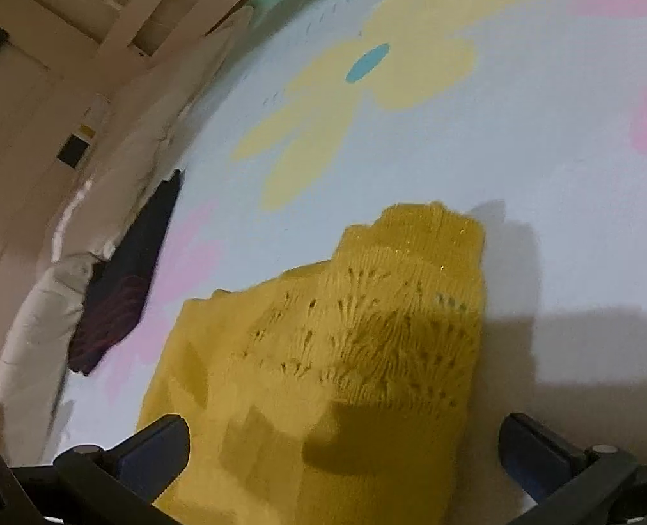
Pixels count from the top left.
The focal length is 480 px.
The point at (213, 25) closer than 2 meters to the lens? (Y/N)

Y

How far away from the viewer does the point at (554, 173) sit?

Around 0.188 meters.

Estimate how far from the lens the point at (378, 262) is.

Maybe 0.156 meters.

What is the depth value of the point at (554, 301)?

About 0.159 meters from the camera.

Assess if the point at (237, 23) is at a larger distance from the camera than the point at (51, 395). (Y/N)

Y

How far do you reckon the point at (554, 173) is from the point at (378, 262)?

Approximately 0.096 meters.

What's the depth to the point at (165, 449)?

Around 0.114 meters.

